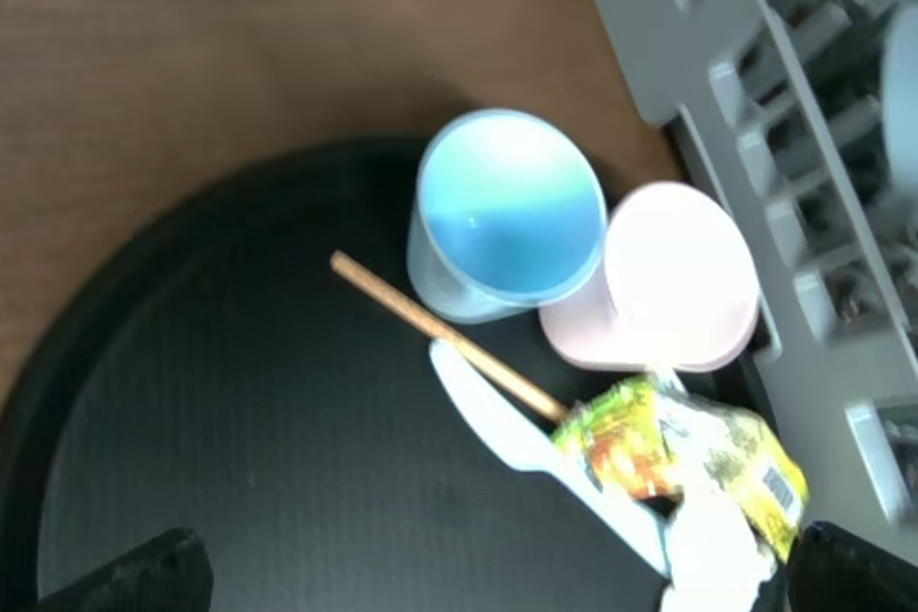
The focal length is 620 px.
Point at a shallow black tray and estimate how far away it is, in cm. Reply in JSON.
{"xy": [228, 408], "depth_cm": 26.6}
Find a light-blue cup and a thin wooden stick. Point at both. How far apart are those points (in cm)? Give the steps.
Light-blue cup: pixel (507, 235), depth ≈ 28.5 cm
Thin wooden stick: pixel (348, 266), depth ≈ 29.1 cm
Difference across the image ≈ 7.6 cm
Depth difference = 29.1 - 28.5 = 0.6 cm
Total distance = √(difference across the image² + depth difference²) = √(7.6² + 0.6²) = 7.6 cm
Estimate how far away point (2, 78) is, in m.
0.266
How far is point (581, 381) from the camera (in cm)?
32.1
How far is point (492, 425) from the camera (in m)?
0.297
